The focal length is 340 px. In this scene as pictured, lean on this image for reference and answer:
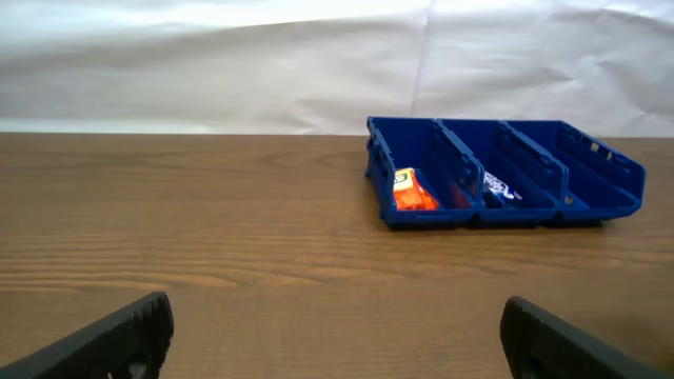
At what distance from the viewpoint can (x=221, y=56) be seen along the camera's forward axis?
51.8cm

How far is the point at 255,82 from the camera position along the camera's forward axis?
1.773 feet

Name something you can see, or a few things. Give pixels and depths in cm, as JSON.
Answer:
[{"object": "white backdrop", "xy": [211, 63], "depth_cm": 52.3}]

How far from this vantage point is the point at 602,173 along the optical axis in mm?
410

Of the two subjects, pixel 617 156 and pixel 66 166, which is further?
pixel 66 166

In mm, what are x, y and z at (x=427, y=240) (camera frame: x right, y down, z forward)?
(109, 56, 380)

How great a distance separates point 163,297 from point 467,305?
279 millimetres

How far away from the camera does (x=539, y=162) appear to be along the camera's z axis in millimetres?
393

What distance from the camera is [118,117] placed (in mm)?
554

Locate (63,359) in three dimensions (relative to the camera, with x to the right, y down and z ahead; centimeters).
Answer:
(-5.1, 3.2, 6.4)

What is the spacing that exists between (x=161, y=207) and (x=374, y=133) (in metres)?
0.267

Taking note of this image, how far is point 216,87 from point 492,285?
1.551 ft

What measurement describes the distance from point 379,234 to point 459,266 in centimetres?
8.9

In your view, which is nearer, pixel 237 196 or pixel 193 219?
pixel 193 219

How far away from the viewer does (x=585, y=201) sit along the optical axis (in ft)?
1.415

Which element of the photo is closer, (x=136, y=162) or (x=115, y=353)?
(x=115, y=353)

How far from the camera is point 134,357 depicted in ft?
0.281

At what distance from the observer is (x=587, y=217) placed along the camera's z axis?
385mm
